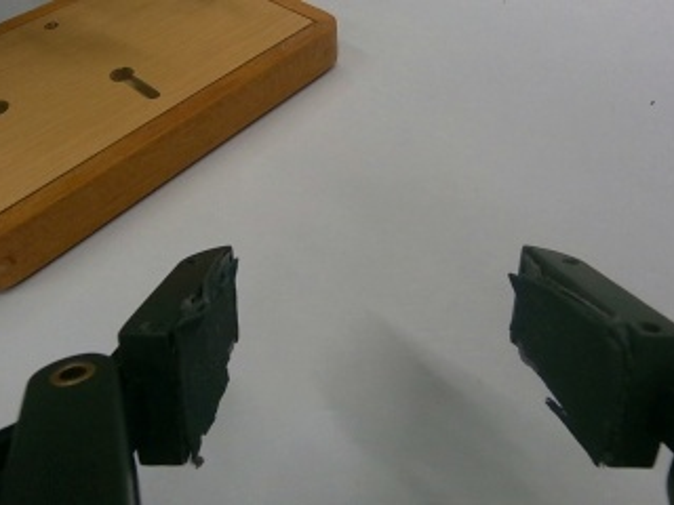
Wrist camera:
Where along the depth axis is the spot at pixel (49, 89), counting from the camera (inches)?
7.1 inches

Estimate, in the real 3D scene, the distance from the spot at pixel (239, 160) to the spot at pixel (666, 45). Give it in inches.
8.4 inches

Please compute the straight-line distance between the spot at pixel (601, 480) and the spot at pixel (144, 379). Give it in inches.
4.5 inches

